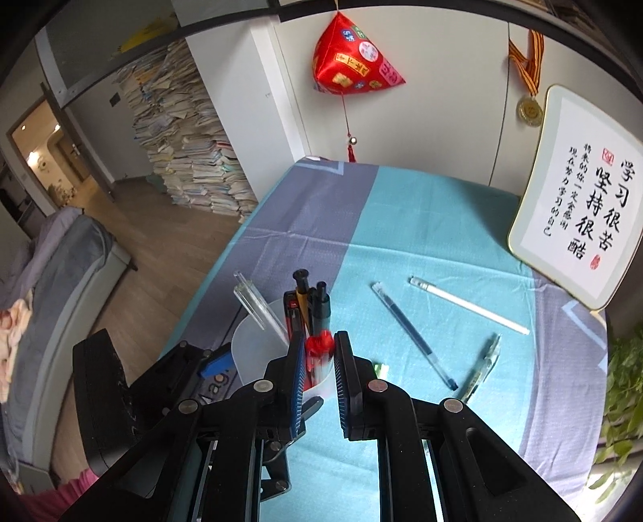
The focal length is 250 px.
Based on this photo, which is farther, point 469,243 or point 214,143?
point 214,143

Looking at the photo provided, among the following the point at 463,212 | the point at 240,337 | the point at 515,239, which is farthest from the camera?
the point at 463,212

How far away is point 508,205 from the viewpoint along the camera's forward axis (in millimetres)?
298

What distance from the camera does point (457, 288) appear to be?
251 millimetres

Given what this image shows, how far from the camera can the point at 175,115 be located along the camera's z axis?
773 millimetres

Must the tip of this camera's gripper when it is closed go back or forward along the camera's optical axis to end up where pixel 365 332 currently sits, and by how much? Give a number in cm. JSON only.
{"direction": "forward", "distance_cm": 12.0}

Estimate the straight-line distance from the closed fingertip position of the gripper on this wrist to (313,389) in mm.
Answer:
41

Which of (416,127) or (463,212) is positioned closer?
(463,212)

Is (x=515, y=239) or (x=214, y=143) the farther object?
(x=214, y=143)

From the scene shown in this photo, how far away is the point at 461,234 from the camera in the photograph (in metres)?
0.290

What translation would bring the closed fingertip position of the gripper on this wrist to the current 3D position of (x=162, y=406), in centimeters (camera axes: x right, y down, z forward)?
(-11.8, 6.2, 0.9)

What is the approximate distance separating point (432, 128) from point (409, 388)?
0.545 m

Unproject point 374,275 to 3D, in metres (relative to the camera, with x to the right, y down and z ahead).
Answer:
(0.064, 0.001, 0.284)

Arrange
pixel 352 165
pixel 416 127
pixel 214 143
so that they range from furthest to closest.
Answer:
pixel 214 143, pixel 416 127, pixel 352 165

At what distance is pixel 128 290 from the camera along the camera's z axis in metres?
1.136

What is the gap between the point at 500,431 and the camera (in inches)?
6.10

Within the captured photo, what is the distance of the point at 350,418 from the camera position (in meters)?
0.068

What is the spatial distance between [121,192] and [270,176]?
268.9 cm

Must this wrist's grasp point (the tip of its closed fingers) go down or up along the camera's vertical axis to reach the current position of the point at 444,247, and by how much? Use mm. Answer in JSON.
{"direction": "up", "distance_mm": 70}

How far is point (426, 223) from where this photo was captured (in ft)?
1.021

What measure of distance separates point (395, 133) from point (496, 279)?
0.449m

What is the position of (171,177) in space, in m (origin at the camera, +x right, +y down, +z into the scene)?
(-0.896, -0.588, 1.227)

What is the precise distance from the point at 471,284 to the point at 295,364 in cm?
24.5

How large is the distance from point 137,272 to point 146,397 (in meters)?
1.437

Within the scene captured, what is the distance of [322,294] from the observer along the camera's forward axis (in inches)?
5.47

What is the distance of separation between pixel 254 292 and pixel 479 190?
14.92 inches

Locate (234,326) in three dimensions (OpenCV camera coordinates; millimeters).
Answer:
(-102, 63, 282)
